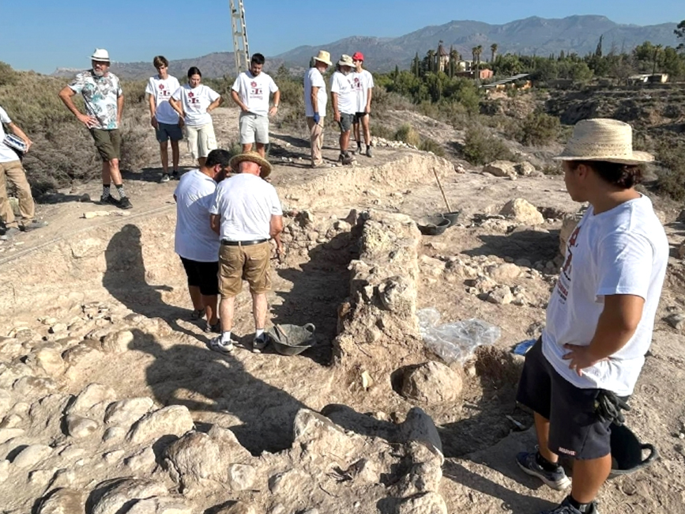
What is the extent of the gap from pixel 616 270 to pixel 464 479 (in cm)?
147

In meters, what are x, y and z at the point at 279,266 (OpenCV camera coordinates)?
(-0.80, 0.11, 6.17)

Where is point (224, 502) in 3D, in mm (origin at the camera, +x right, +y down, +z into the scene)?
(-551, 1147, 2266)

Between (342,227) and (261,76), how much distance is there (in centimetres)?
248

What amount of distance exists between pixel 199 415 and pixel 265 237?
1.45 metres

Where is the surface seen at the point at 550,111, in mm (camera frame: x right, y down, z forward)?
(15758, -11068, 37197)

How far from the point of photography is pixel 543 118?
69.5ft

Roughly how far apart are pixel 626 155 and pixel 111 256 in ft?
17.0

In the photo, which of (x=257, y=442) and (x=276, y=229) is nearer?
(x=257, y=442)

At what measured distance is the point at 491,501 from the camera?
2.45 meters

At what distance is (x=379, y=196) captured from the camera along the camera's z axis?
8482 mm

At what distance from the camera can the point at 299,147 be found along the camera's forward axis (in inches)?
388

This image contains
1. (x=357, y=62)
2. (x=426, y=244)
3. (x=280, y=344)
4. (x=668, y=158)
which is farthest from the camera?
(x=668, y=158)

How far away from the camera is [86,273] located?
532 centimetres

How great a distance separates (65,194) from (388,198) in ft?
16.5

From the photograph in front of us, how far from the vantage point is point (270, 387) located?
3849mm

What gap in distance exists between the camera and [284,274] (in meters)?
6.03

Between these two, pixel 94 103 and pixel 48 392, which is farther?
pixel 94 103

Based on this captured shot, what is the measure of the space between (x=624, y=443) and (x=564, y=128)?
1053 inches

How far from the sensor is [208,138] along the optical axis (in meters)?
6.87

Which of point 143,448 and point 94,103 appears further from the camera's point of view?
point 94,103

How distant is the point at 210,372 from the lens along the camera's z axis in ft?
13.3

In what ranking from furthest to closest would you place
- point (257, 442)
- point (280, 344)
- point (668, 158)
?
point (668, 158) → point (280, 344) → point (257, 442)
